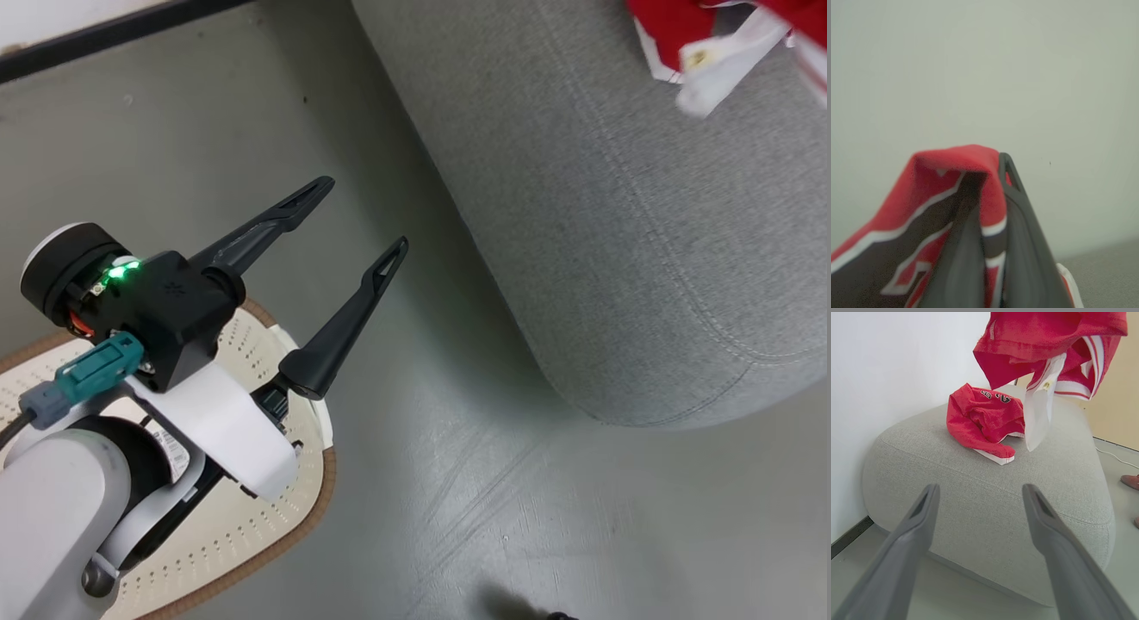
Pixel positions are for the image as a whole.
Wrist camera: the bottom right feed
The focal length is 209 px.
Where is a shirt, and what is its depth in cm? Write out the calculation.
Pixel: (981, 414)
Opposite edges: (947, 409), (1017, 434)
Span in pixels = √((1017 − 947)² + (434 − 409)²) = 74 px
Real span ≈ 15.7 cm
Distance from the camera = focal length × real span / span in pixels = 209 × 15.7 / 74 = 44.3 cm
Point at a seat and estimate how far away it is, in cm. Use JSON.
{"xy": [990, 496], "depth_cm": 38.3}
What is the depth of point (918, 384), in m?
0.603
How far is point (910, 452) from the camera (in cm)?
41.8
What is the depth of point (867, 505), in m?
0.499
